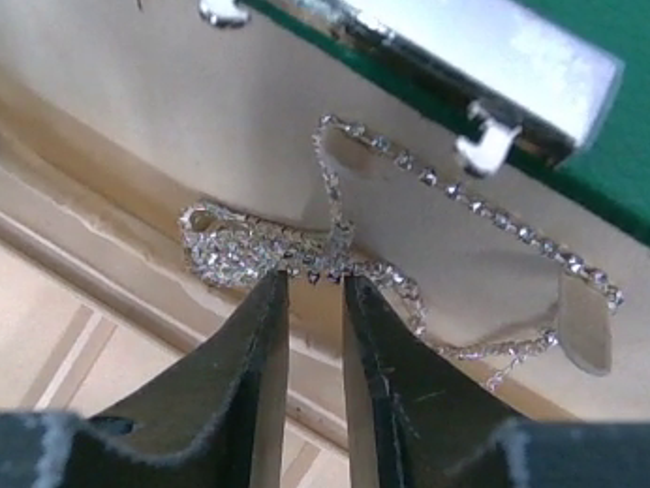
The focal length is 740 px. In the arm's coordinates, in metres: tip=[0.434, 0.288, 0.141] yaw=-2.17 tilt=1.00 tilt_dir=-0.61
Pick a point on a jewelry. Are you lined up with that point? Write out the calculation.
Jewelry: at (230, 244)
Where the gripper would land if lowered vertically: (307, 266)
Error right in the picture ≈ -0.018 m
Error up in the picture ≈ 0.005 m
Picture right, in the arm's axes = (cos(yaw), sin(yaw)) = (cos(-2.17), sin(-2.17)) = (-0.564, -0.826)
Picture up, in the arm's axes = (-sin(yaw), cos(yaw)) = (0.826, -0.564)
Move = error right × picture right + error up × picture up = -0.018 × (-0.564, -0.826) + 0.005 × (0.826, -0.564) = (0.014, 0.012) m
Goal = tip + move = (0.434, 0.288) + (0.014, 0.012) = (0.448, 0.300) m
Distance to move = √(0.014² + 0.012²) = 0.018 m
Lined up (within 0.02 m)? 0.018 < 0.02, so yes
